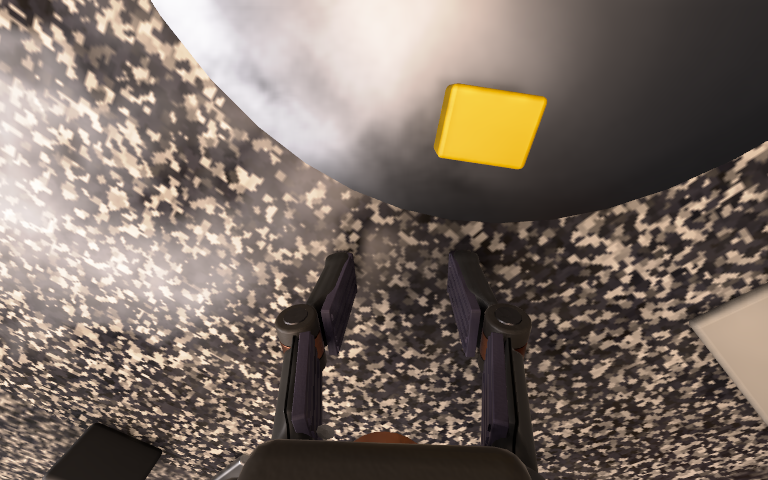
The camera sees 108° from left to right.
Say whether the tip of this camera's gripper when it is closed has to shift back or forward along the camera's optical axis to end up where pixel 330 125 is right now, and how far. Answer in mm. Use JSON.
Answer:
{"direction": "back", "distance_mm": 78}

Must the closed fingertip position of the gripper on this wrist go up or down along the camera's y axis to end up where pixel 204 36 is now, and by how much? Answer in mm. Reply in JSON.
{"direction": "up", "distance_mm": 61}

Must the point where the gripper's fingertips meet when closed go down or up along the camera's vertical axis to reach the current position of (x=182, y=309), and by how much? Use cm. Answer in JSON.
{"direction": "down", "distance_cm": 1.9}

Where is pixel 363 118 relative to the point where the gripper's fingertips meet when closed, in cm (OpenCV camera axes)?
(-1.2, -4.6, -7.9)

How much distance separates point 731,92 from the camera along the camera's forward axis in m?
0.050

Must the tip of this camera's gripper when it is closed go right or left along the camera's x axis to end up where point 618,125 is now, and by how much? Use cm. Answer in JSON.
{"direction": "right", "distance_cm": 3.7}

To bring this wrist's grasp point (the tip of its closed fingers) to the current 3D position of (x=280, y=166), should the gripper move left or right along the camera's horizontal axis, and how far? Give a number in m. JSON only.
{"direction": "left", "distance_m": 0.054}

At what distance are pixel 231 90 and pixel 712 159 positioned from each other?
100mm

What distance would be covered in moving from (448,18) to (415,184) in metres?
0.030

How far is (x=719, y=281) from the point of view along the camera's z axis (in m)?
0.139

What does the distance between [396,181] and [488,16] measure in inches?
1.28

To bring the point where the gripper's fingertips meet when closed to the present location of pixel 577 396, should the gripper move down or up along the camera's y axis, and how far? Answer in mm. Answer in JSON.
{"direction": "down", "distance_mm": 80}

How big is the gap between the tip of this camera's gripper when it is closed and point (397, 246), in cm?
2.0

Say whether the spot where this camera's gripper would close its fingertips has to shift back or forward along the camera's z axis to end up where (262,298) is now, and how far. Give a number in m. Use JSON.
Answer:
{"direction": "forward", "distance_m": 0.026}

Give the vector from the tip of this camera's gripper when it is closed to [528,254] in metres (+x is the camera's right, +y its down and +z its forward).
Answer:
(0.063, -0.015, 0.004)

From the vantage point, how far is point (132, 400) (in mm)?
214

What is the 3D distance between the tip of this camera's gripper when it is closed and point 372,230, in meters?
0.030

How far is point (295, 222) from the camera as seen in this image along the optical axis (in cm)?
13.7

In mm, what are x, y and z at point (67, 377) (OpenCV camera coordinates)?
(-232, 101, 206)

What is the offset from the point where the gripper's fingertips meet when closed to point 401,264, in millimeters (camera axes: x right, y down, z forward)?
(1, -10, 10)
